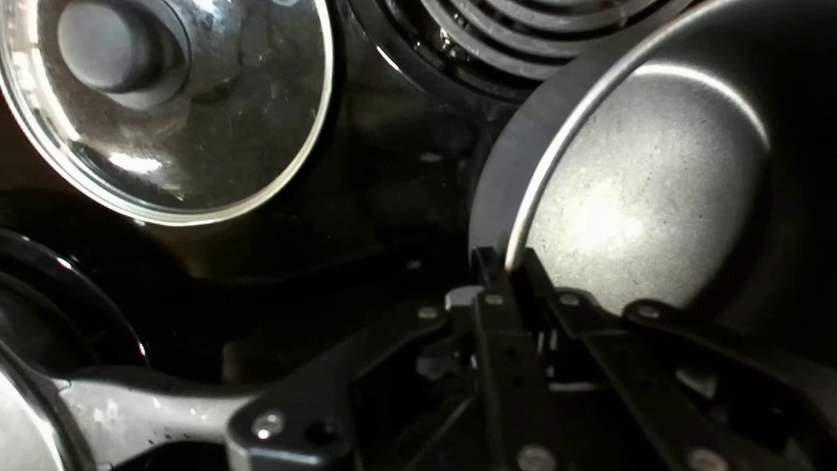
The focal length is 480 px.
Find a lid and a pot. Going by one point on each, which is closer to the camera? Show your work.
Lid: at (167, 92), depth ≈ 27.3 cm
Pot: at (658, 172), depth ≈ 21.7 cm
Compare the depths: 21.7 < 27.3
Answer: pot
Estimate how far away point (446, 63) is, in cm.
26.0
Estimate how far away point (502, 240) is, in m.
0.16
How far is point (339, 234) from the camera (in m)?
0.30
